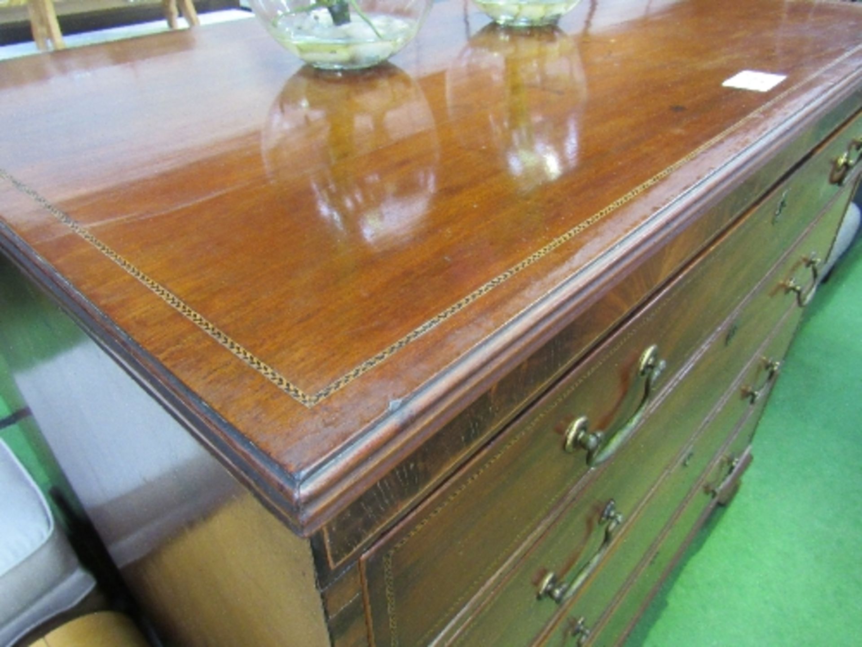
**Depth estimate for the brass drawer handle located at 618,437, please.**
698 mm.

